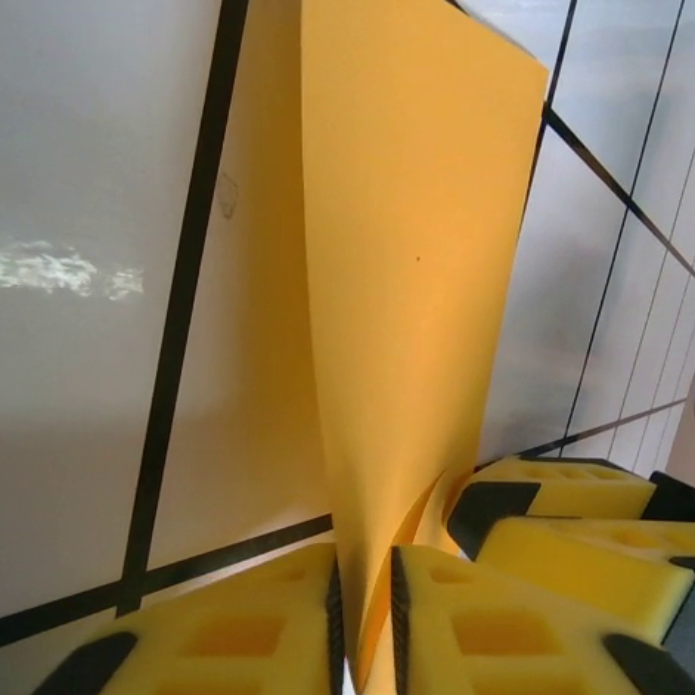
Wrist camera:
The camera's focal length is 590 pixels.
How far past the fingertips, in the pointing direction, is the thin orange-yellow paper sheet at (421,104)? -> About 41 mm
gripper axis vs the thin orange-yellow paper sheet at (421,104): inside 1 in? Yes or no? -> No
